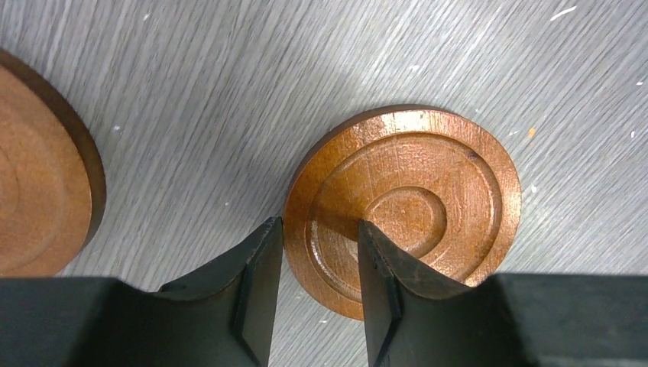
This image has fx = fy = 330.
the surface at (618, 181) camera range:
16.2 centimetres
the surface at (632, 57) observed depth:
13.9 centimetres
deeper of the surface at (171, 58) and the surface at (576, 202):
The surface at (576, 202)
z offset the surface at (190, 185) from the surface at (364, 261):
3.0 centimetres
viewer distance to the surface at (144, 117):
13.1 centimetres
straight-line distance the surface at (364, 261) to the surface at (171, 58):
10.3 centimetres
